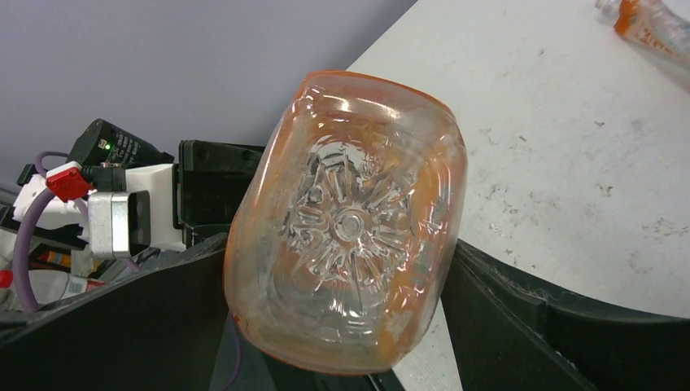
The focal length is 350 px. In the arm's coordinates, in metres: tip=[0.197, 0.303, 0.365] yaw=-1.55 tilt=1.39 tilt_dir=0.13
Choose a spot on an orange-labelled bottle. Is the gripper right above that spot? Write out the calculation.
Orange-labelled bottle: pixel (346, 224)
Where the gripper would land: (335, 238)
Gap right in the picture ≈ 0.020 m
Gap up in the picture ≈ -0.007 m (measured in the arm's xy plane; from this camera angle, the point appears above the landing spot)
Picture right, in the arm's axes = (cos(yaw), sin(yaw)) = (cos(-1.55), sin(-1.55)) = (0.021, -1.000)
Picture up, in the arm's axes = (-sin(yaw), cos(yaw)) = (1.000, 0.021)
Move = gap right × picture right + gap up × picture up = 0.020 × (0.021, -1.000) + (-0.007) × (1.000, 0.021) = (-0.007, -0.020) m
Target = tip + move = (0.197, 0.303) + (-0.007, -0.020) = (0.190, 0.283) m
Distance to move = √((-0.007)² + (-0.020)²) = 0.021 m
Lined up (within 0.02 m)? 0.021 ≥ 0.02, so no
